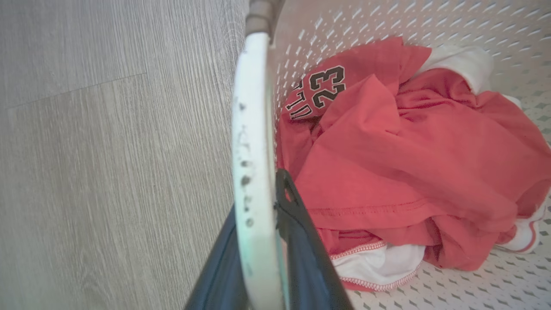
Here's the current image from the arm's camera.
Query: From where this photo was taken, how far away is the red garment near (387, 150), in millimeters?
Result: about 134 millimeters
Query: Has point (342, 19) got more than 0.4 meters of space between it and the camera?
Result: no
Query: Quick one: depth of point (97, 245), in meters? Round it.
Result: about 0.23 meters
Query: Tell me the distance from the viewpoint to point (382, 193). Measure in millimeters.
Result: about 152 millimeters
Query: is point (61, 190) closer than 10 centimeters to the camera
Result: no
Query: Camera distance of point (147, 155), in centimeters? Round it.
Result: about 24 centimeters
